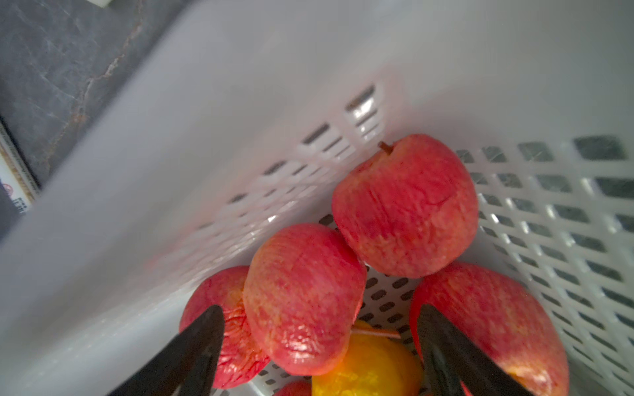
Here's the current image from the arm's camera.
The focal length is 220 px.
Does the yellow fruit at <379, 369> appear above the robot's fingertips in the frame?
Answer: no
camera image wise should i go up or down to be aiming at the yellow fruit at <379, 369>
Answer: down
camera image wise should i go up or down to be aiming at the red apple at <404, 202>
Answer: up
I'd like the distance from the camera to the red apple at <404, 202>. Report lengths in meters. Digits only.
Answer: 0.071
